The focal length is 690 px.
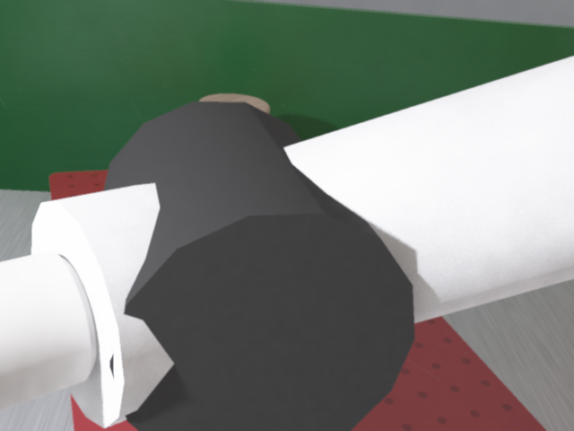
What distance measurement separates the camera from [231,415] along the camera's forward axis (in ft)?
0.80

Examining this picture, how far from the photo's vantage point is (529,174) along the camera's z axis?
23.0cm

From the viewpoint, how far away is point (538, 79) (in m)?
0.25

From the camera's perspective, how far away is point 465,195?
0.765 ft

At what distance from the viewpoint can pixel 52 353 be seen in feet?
0.71

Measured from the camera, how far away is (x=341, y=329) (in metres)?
0.24

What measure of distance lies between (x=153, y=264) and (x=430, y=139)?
0.10 meters

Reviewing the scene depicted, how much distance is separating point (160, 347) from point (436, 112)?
0.421 feet

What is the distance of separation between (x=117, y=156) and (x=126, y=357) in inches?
4.71

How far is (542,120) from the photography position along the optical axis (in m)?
0.23

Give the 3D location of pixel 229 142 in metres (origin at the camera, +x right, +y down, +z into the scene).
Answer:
(-0.022, -0.028, 0.265)

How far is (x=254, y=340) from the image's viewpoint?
231mm

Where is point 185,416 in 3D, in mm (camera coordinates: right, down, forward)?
(-35, 69, 237)

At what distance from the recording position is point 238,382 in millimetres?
237

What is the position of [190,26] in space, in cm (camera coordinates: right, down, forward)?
(-13.8, -27.1, 99.2)
